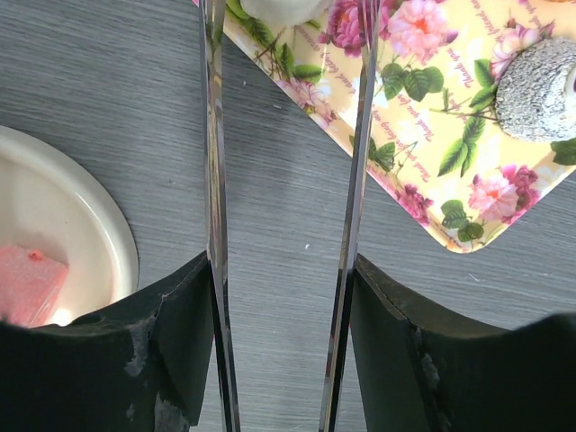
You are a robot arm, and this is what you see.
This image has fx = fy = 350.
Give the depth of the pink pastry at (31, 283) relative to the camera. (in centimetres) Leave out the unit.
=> 18.9
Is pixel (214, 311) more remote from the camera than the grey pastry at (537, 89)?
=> no
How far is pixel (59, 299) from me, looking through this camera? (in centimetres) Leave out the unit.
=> 22.2
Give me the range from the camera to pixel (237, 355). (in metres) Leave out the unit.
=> 0.263
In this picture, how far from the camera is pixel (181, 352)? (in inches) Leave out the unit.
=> 3.7
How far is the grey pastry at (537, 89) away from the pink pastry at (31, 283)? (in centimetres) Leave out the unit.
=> 28.9
